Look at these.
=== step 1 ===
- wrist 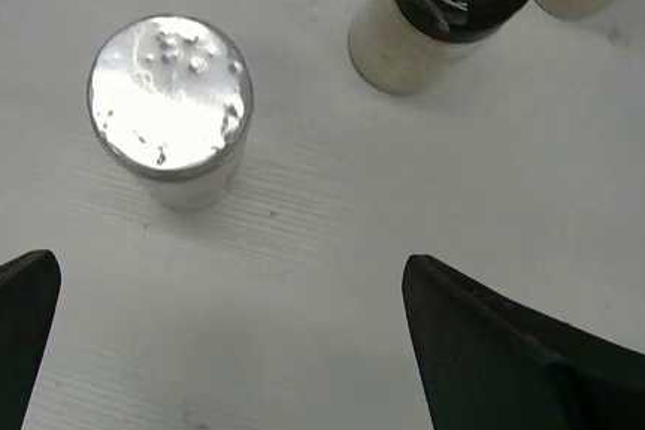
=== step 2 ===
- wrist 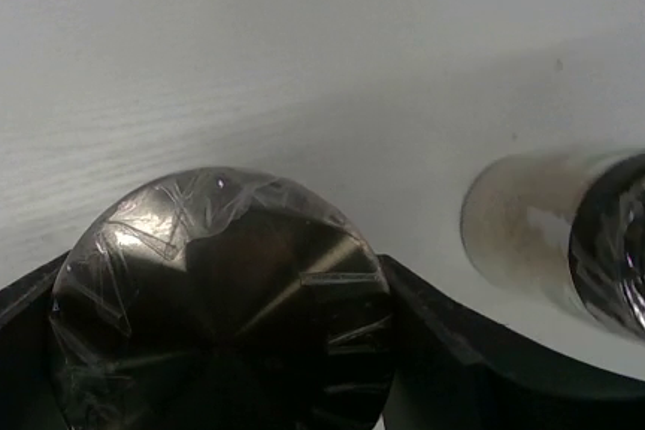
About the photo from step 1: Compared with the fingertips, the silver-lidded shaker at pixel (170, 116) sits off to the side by 2.1 cm to the left.
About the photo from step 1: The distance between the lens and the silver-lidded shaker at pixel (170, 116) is 19.5 cm.
